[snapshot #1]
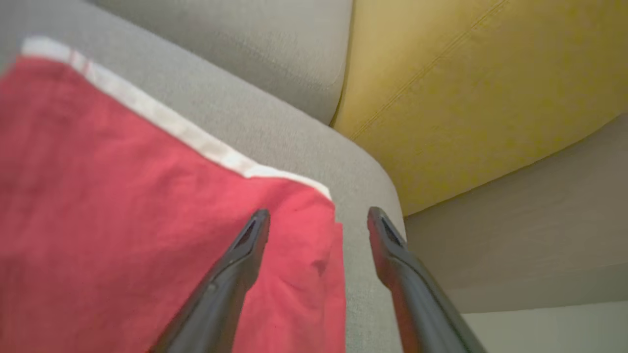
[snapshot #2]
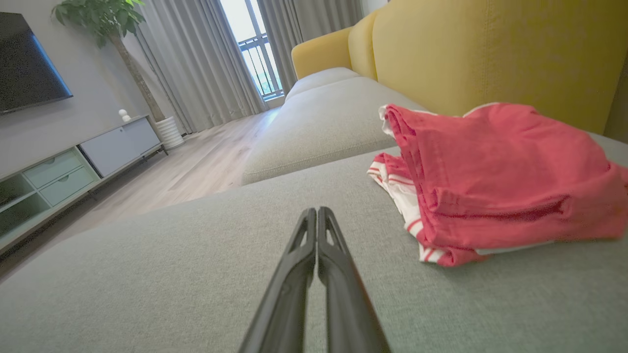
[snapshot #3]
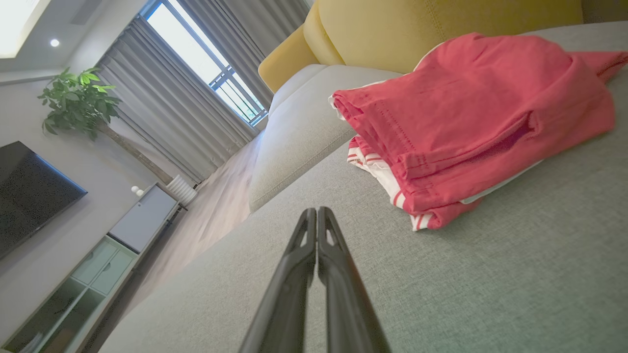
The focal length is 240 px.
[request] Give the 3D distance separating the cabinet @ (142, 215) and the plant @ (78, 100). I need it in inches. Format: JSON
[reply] {"result_in": 56.8}
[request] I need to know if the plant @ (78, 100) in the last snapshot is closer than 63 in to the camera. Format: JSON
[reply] {"result": false}
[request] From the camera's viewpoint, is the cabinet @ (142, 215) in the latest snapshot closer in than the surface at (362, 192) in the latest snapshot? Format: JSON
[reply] {"result": false}
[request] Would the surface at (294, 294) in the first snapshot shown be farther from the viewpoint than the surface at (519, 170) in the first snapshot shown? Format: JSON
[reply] {"result": false}
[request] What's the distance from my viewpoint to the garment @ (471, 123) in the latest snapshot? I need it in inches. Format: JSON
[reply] {"result_in": 7.0}
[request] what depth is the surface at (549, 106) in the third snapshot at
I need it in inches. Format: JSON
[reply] {"result_in": 5.6}
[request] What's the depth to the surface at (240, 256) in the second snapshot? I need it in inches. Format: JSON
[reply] {"result_in": 10.3}
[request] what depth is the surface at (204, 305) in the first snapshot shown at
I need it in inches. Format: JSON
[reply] {"result_in": 2.5}
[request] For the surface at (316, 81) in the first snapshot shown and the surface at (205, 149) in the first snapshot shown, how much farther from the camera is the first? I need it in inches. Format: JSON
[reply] {"result_in": 8.5}
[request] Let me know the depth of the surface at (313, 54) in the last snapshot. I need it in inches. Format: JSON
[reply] {"result_in": 94.7}
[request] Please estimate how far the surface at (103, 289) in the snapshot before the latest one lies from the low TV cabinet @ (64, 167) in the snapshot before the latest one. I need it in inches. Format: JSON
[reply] {"result_in": 86.8}
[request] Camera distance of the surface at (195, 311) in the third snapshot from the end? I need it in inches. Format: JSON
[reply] {"result_in": 2.4}
